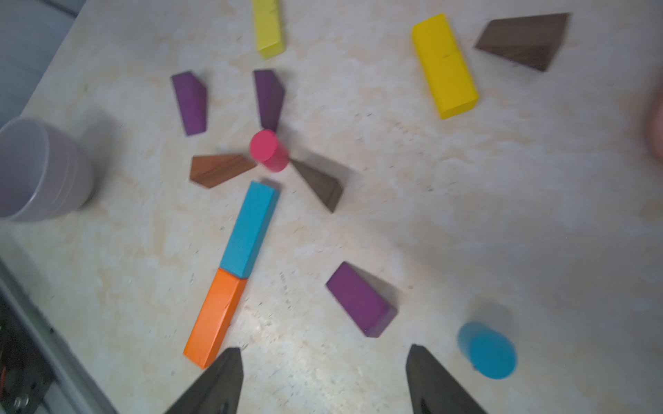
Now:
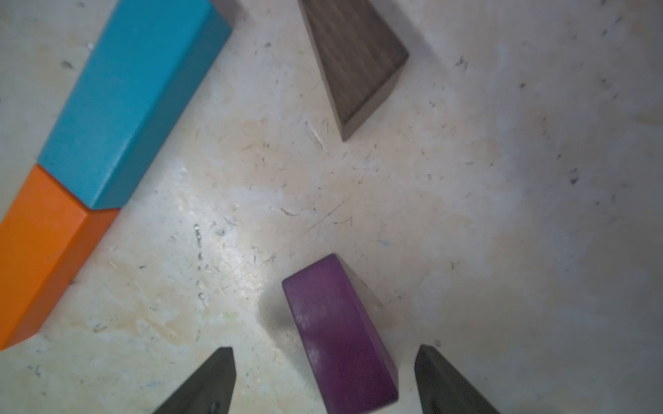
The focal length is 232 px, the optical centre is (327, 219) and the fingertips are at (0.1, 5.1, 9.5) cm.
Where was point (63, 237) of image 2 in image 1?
[229, 296]
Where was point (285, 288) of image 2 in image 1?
[326, 282]
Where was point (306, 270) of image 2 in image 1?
[333, 271]
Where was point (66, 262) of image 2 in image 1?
[230, 310]
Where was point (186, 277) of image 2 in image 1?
[281, 300]
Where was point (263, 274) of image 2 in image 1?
[316, 285]
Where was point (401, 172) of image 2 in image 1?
[359, 216]
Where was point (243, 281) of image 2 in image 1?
[307, 292]
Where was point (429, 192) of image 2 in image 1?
[373, 218]
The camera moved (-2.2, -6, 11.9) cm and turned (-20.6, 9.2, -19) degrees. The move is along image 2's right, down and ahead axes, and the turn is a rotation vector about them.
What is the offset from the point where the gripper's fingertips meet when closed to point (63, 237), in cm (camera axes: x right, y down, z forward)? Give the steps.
Same point in image 1: (229, 296)
Lens distortion: small
Corrected for the turn = (229, 296) rotated by (20.6, -9.2, 19) degrees = (178, 170)
Shift in x = 178 - 63 = 115 px
Pixels from centre = 178 - 327 = -149 px
Depth = (focal length * move right - pixels from centre * move ahead) / shift = (232 * (-2.2) - (-149) * 11.9) / 115 = (-510.4 - (-1773.1)) / 115 = 1262.7 / 115 = 11.0 cm
Right of the camera ≈ -12.5 cm
Down from the camera ≈ 0.7 cm
From the fingertips = (right, down, depth) - fingertips = (-12.5, 0.7, 11.0) - (0.1, 5.1, 9.5) = (-12.6, -4.4, 1.5) cm
Between the fingers? no
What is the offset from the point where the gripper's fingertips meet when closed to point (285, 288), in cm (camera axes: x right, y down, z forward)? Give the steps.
Same point in image 1: (326, 282)
Lens distortion: small
Corrected for the turn = (326, 282) rotated by (20.6, -9.2, 19) degrees = (283, 189)
Shift in y = 189 - 288 = -99 px
Pixels from centre = 189 - 219 = -30 px
Depth = (focal length * move down - pixels from centre * move ahead) / shift = (232 * (-6) - (-30) * 11.9) / (-99) = (-1392 - (-357)) / (-99) = -1035 / (-99) = 10.5 cm
Right of the camera ≈ -1.9 cm
Down from the camera ≈ 2.9 cm
From the fingertips = (right, down, depth) - fingertips = (-1.9, 2.9, 10.5) - (0.1, 5.1, 9.5) = (-2.0, -2.2, 1.0) cm
Between the fingers? no
